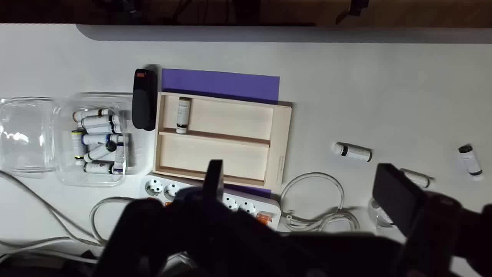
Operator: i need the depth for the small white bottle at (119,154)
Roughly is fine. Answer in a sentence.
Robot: The small white bottle at (119,154) has a depth from the camera of 626 millimeters.
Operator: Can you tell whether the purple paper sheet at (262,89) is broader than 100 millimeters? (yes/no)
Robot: No
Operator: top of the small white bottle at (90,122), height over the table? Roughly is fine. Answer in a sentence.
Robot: Measured up from the table, the highest point of the small white bottle at (90,122) is at 24 millimeters.
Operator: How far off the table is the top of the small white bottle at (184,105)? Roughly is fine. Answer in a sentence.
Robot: Measured up from the table, the highest point of the small white bottle at (184,105) is at 17 millimeters.
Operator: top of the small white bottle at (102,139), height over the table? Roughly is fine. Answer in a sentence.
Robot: The top of the small white bottle at (102,139) is 19 millimeters above the table.
